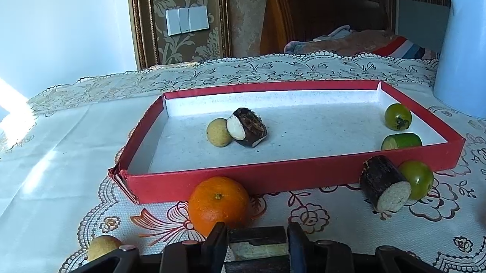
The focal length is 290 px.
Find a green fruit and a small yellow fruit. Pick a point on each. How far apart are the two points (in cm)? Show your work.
Green fruit: pixel (417, 172), depth ≈ 20.7 cm
Small yellow fruit: pixel (218, 135), depth ≈ 28.9 cm
Offset in the image plane ≈ 17.3 cm
Depth offset = 28.9 - 20.7 = 8.2 cm
Distance = √(offset in the image plane² + depth offset²) = √(17.3² + 8.2²) = 19.1 cm
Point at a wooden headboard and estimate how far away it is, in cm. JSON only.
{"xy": [307, 4], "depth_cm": 128.3}
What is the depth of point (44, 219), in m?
0.20
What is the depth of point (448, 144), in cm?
22.8
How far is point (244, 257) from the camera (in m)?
0.14
